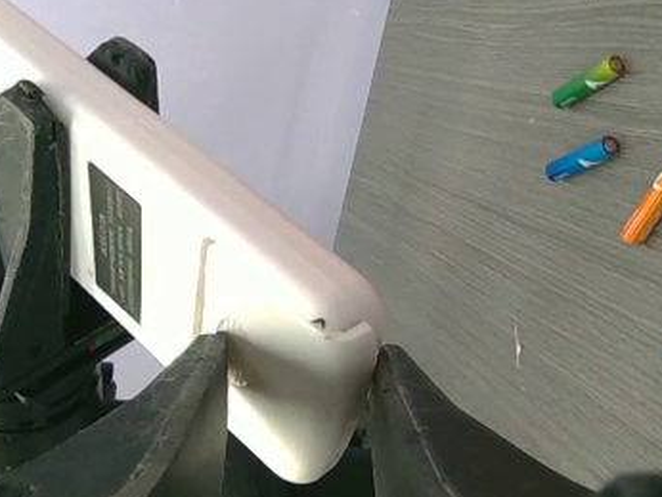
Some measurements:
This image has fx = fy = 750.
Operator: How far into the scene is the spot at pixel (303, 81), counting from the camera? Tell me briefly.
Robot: From where the picture was taken, the spot at pixel (303, 81) is about 70.6 centimeters away.
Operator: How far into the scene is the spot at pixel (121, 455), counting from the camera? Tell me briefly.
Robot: From where the picture was taken, the spot at pixel (121, 455) is about 8.5 centimeters away.
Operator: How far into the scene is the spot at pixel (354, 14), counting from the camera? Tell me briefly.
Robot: From where the picture was taken, the spot at pixel (354, 14) is about 69.9 centimeters away.
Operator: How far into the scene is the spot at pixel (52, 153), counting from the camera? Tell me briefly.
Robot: From where the picture was taken, the spot at pixel (52, 153) is about 14.9 centimeters away.
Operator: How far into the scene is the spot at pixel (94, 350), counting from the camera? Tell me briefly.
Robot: From where the picture was taken, the spot at pixel (94, 350) is about 20.9 centimeters away.
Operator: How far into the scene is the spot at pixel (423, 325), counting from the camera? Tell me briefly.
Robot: From where the picture was taken, the spot at pixel (423, 325) is about 49.9 centimeters away.
